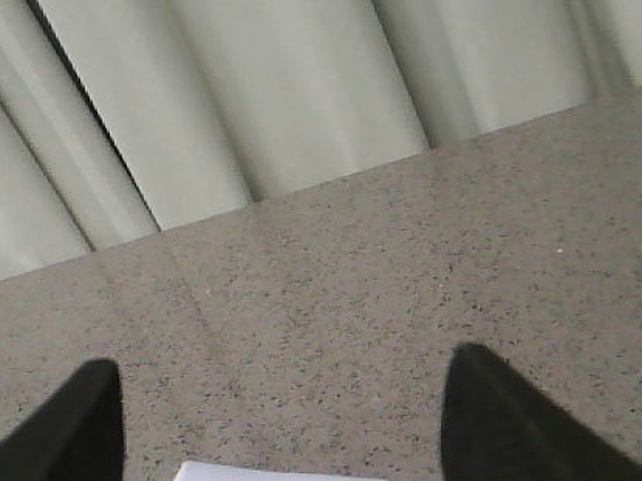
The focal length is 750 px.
Between the spot at pixel (x=503, y=282) and the spot at pixel (x=489, y=146), the greater distance from the camera belongs to the spot at pixel (x=489, y=146).
The spot at pixel (x=489, y=146) and the spot at pixel (x=104, y=19) sit about 13.1 inches from each other.
From the spot at pixel (x=215, y=143) to the spot at pixel (x=393, y=95) it is 6.4 inches.
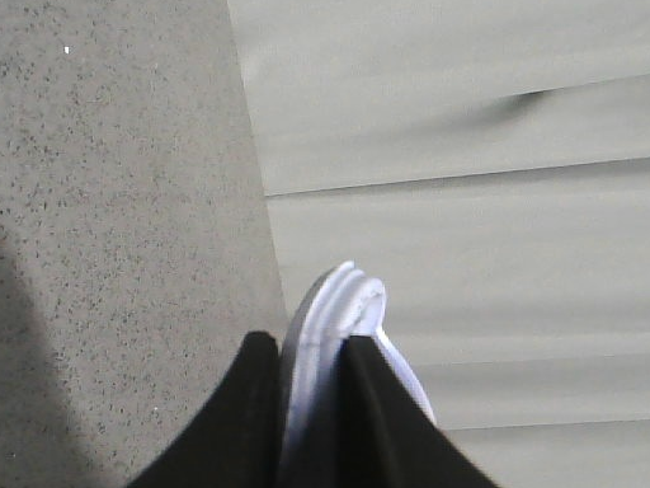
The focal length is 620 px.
Between the spot at pixel (x=323, y=300) and the spot at pixel (x=399, y=20), the greater distance from the camera belongs to the spot at pixel (x=399, y=20).
The spot at pixel (x=471, y=252) and the spot at pixel (x=437, y=369) sit about 6.6 inches from each other.
From the spot at pixel (x=323, y=300) to the spot at pixel (x=399, y=20) it is 18.7 inches.
